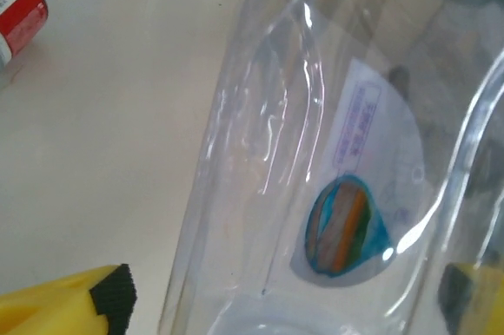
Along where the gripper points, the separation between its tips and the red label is 21 centimeters.
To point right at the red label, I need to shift 20 centimeters to the left and 6 centimeters up.
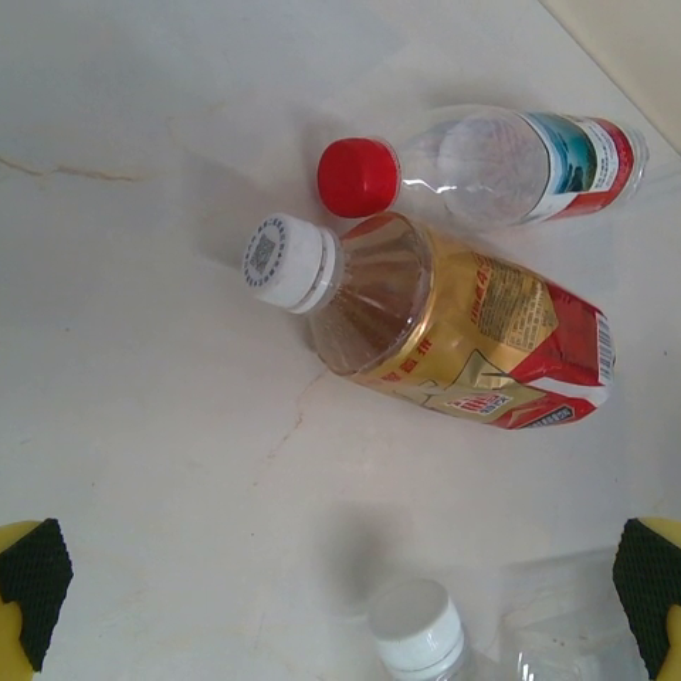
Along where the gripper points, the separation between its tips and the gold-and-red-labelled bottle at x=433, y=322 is 11 centimeters.
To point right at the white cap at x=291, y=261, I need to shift 1 centimeter to the left and 2 centimeters up.
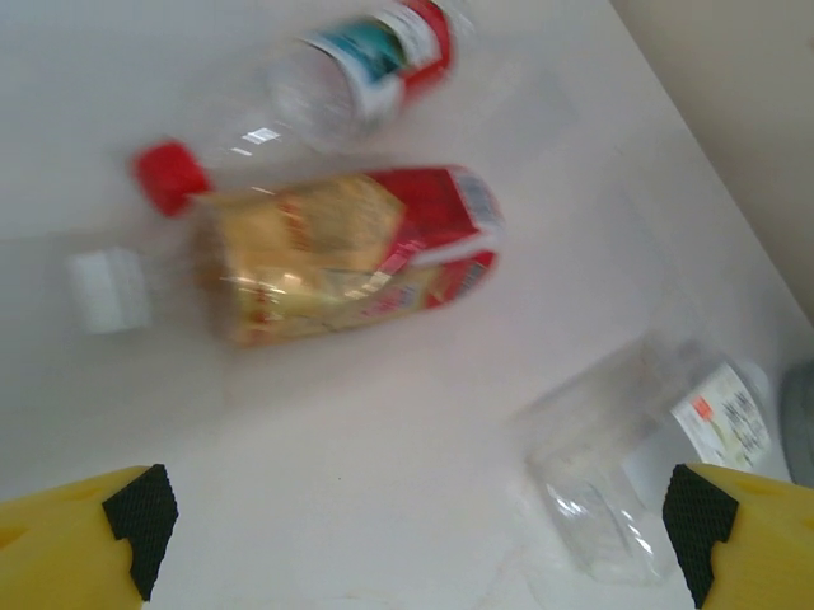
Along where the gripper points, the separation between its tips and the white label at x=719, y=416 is 16 centimeters.
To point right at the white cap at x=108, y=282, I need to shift 11 centimeters to the left and 0 centimeters up.
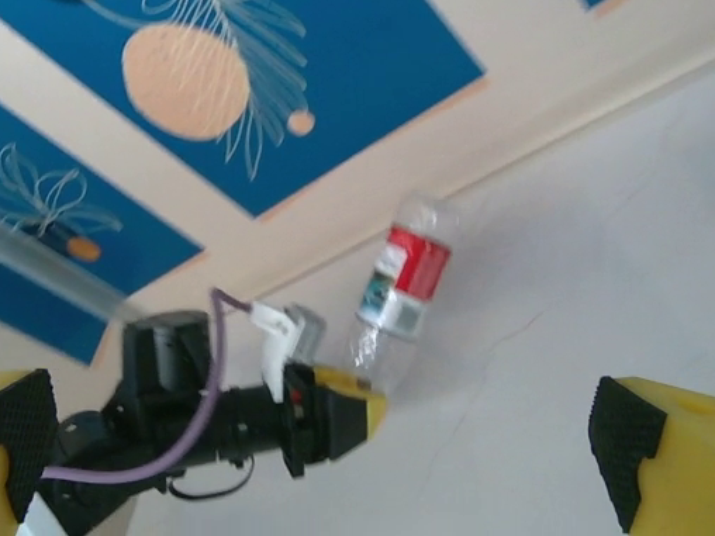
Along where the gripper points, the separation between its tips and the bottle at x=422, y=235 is 35 centimeters.
